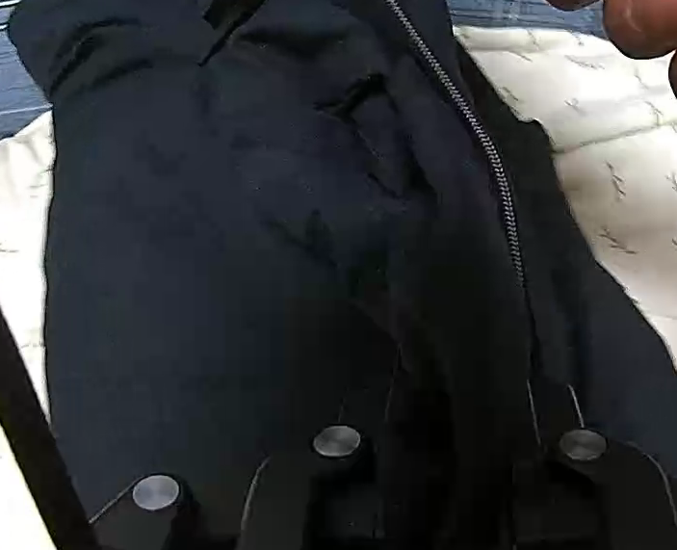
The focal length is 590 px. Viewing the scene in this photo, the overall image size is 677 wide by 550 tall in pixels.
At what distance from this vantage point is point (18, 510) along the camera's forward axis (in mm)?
224

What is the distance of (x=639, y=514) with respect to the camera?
0.06 meters

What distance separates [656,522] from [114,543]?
2.54 inches

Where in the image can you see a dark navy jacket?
(240, 202)

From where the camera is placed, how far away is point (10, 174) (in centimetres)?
34.6

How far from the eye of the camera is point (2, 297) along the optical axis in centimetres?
28.9

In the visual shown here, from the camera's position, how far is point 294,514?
7.0 cm

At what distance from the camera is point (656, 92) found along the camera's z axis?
36.4 cm

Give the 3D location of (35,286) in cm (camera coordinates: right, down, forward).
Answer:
(-16.6, 1.2, 29.4)

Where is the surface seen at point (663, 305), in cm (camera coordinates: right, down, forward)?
(17.0, 2.1, 28.2)

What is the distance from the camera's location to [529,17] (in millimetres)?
398

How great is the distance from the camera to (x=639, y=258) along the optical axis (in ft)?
0.99
